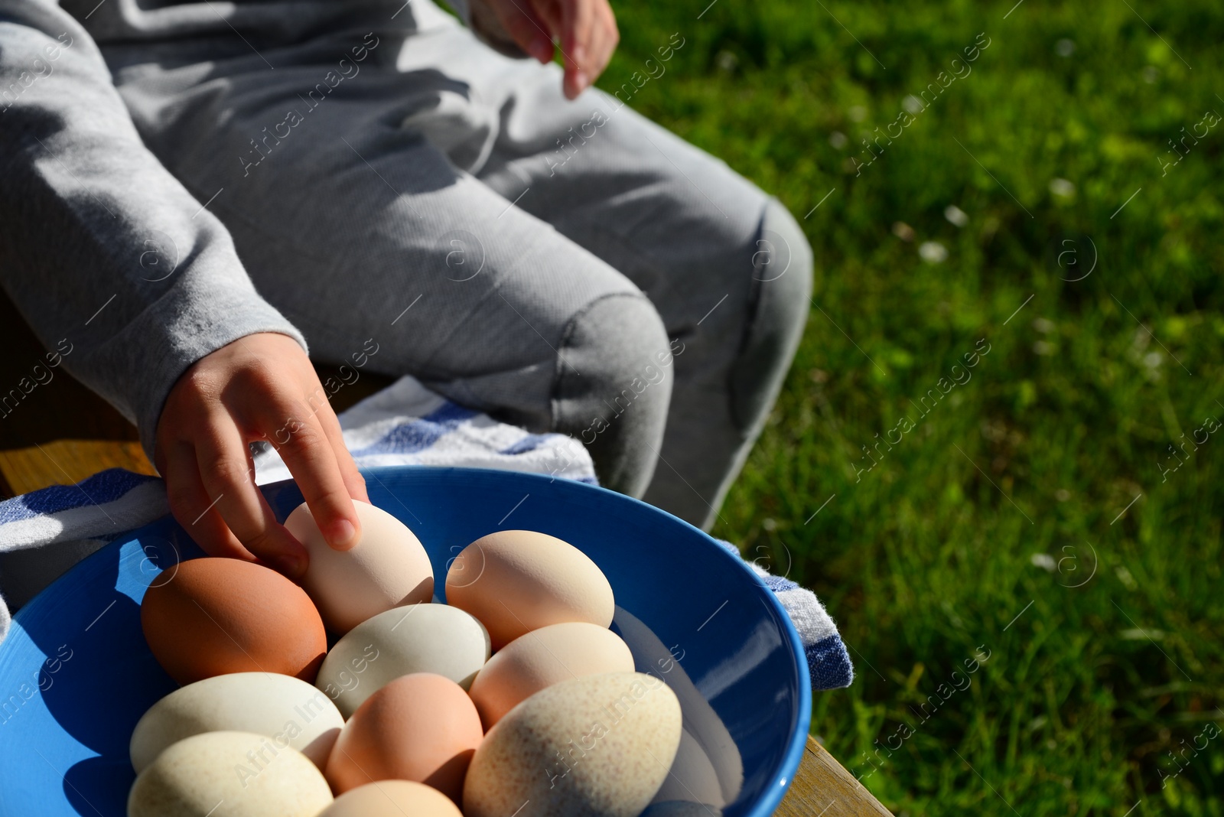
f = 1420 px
Q1. Need to know how long the egg at (240, 714) is before moving on. Answer in millimeters.
A1. roughly 54 millimeters

Q2. Measure longest side of the brown egg at (232, 621). Answer in millimeters.
A2. roughly 53 millimeters

Q3. Give me the range from the camera to the brown egg at (232, 621). Answer in millimeters.
A3. roughly 404 millimeters

